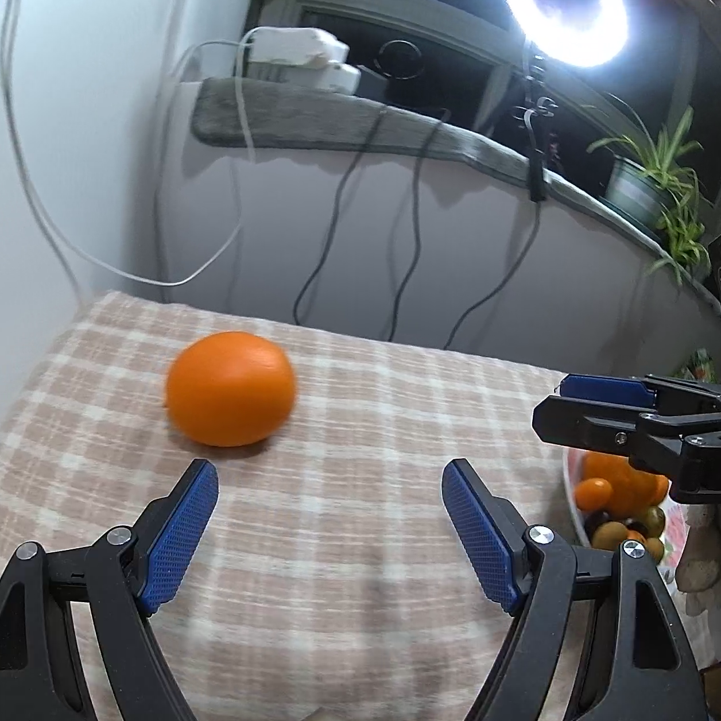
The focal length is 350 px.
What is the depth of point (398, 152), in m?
0.34
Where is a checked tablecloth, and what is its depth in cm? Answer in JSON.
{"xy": [337, 533], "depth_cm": 17.9}
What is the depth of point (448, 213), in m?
0.40
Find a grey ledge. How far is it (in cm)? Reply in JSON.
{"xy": [337, 122], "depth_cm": 31.8}
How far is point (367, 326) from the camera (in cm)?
52.1
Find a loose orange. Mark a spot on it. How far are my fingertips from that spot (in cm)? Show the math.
Where the fingertips would meet: pixel (329, 461), depth ≈ 13.1 cm
Loose orange: pixel (229, 388), depth ≈ 17.3 cm
Ahead = object depth - fingertip depth = 17.3 - 13.1 = 4.2 cm
Right of the fingertips ≈ -5.0 cm
Down from the fingertips ≈ -2.5 cm
Total distance = sqrt(ahead^2 + right^2 + down^2) = sqrt(4.2^2 + (-5.0)^2 + (-2.5)^2) = 7.0 cm
